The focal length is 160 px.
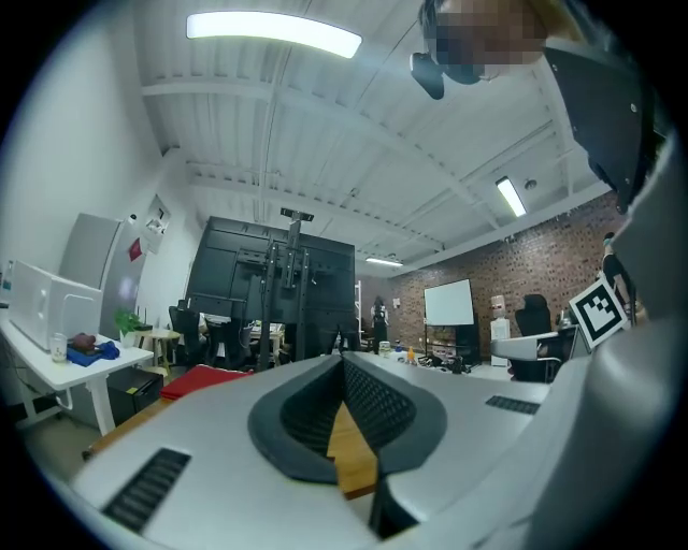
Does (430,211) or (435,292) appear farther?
(435,292)

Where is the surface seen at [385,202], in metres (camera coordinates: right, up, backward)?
(0.785, 1.281, -2.849)

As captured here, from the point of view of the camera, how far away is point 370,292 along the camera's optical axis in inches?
234.25

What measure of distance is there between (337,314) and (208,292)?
94.7cm

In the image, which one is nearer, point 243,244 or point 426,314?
point 243,244

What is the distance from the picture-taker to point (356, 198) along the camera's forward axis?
107.91 inches

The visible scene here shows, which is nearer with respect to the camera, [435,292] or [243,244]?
[243,244]

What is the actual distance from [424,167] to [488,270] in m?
2.950

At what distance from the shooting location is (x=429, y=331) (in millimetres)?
3839

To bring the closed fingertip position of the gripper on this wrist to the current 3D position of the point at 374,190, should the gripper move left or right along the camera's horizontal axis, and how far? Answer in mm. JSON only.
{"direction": "right", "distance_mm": 521}

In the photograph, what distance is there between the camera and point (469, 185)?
2.102 metres

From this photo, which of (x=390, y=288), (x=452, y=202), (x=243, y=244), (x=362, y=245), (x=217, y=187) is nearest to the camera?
(x=243, y=244)

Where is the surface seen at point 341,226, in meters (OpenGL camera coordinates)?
(-0.049, 1.042, -3.687)

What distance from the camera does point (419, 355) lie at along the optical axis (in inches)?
160.87

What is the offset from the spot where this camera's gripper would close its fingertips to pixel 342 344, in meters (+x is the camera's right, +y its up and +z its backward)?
(-0.027, -1.361, -2.838)

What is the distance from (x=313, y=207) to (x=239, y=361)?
2.641m

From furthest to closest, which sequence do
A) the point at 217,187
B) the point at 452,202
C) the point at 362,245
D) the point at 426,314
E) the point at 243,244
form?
the point at 362,245 > the point at 426,314 > the point at 452,202 > the point at 217,187 > the point at 243,244

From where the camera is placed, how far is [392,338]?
5.398 metres

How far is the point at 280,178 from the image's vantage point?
2291 mm

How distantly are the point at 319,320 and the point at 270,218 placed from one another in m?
3.030

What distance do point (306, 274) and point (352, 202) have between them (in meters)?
2.234

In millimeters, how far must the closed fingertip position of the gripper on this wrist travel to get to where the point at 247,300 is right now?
1108

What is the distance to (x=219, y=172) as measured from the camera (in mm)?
1972

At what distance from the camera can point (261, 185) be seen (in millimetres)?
2257

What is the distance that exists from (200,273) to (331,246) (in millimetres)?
1058

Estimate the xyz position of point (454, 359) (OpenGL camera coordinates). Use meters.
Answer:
(2.387, -1.916, -2.842)

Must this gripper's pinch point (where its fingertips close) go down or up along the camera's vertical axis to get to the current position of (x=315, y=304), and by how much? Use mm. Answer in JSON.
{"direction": "down", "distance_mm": 204}
